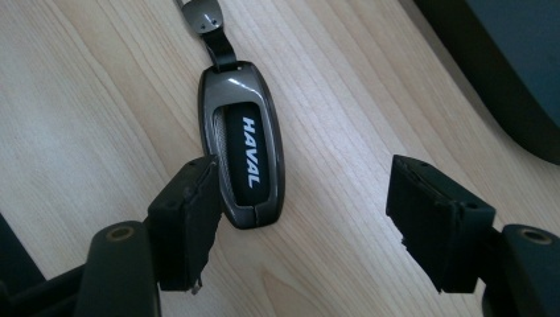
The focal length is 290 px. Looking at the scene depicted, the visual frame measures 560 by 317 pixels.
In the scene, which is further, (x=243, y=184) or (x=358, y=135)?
(x=358, y=135)

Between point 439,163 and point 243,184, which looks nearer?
point 243,184

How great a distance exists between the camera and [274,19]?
6.64 inches

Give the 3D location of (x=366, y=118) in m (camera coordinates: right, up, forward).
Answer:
(0.052, 0.024, 0.170)

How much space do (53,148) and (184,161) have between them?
0.240ft

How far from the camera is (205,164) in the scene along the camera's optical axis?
0.09 m

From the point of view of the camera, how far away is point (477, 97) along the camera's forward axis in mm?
174

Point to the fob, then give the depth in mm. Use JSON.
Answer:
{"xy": [243, 141], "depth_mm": 149}

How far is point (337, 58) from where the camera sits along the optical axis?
170 mm

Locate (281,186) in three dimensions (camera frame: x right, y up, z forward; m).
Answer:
(0.001, -0.015, 0.152)

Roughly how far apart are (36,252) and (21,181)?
4.0 centimetres

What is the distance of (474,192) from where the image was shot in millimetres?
173

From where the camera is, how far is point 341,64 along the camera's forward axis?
0.17 m

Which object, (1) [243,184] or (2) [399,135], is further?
(2) [399,135]

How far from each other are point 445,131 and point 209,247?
155mm

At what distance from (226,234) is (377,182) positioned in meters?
0.09

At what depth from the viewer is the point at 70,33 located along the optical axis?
0.16 meters

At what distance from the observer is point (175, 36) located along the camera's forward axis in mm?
165
